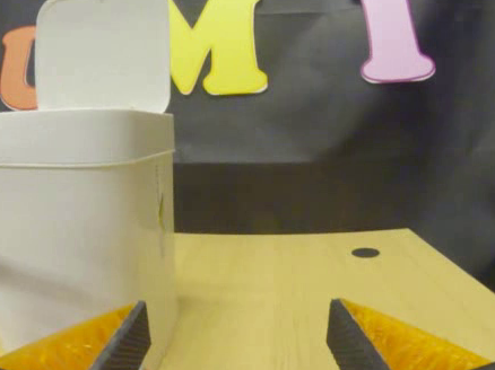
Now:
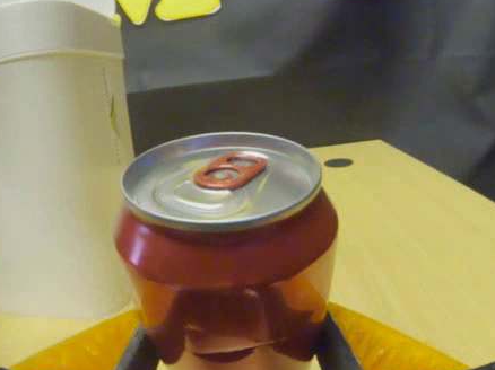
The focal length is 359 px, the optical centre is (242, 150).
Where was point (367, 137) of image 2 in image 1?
[396, 225]
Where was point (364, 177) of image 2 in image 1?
[386, 268]
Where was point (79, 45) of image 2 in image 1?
[136, 154]
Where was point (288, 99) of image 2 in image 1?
[324, 184]
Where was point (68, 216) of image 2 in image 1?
[112, 307]
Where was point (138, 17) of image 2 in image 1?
[186, 87]
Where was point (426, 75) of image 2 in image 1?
[460, 167]
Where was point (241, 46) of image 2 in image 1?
[284, 130]
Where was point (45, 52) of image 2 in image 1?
[105, 164]
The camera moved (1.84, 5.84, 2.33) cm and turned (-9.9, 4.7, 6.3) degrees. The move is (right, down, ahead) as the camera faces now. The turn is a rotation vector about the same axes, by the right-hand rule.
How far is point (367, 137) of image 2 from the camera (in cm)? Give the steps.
Same point in image 1: (396, 225)
Lens distortion: too large to triangulate
Estimated depth ≈ 79.4 cm
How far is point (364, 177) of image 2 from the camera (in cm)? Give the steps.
Same point in image 1: (386, 268)
Lens distortion: too large to triangulate
Estimated depth ≈ 56.5 cm
